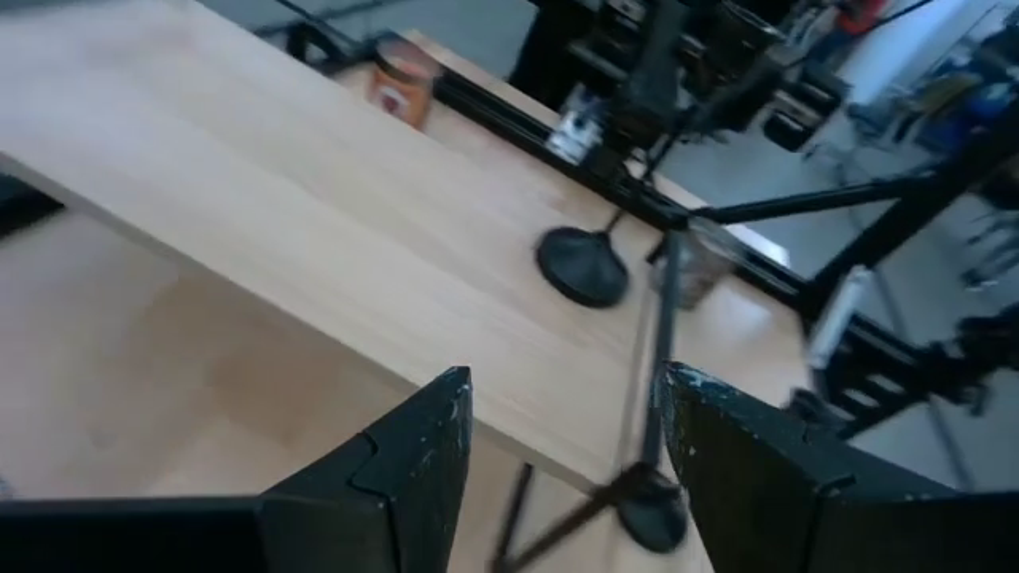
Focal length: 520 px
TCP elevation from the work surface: 4.4 in
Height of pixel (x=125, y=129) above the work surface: 0.0 in
